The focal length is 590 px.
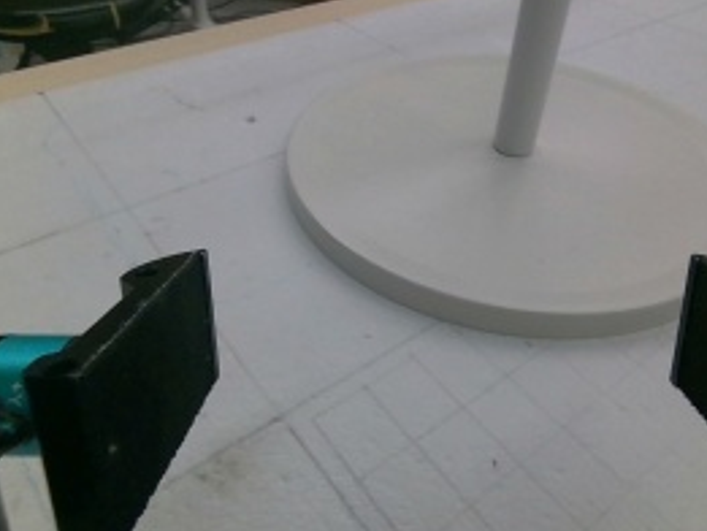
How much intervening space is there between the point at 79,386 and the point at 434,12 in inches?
17.02

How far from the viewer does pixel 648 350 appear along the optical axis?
7.67 inches

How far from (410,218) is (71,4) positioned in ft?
3.321

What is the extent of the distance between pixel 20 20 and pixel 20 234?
92.2cm

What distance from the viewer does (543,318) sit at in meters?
0.195

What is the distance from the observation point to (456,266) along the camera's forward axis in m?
0.210

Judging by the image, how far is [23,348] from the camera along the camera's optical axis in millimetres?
82

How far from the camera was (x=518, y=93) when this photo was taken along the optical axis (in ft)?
0.802

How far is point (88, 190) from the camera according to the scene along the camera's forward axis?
0.265 metres

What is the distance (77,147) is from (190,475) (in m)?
0.193

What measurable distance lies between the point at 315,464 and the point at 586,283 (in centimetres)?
11.1

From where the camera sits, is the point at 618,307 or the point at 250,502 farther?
the point at 618,307

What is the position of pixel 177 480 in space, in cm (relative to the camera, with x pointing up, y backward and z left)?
(-5.9, -16.4, 4.8)

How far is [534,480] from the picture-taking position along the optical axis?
6.37 inches

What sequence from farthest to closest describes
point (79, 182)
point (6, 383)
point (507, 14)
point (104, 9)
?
point (104, 9) > point (507, 14) > point (79, 182) > point (6, 383)

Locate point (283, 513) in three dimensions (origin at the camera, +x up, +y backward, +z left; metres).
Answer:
(-0.065, -0.157, 0.018)

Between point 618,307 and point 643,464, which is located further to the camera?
point 618,307

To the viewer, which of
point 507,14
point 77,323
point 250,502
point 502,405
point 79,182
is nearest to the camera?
point 250,502

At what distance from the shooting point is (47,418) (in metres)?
0.065

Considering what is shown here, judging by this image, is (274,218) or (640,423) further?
(274,218)

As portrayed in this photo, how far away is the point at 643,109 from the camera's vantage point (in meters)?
0.297

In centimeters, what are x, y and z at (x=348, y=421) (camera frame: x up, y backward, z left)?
(-4.6, -17.7, 0.1)
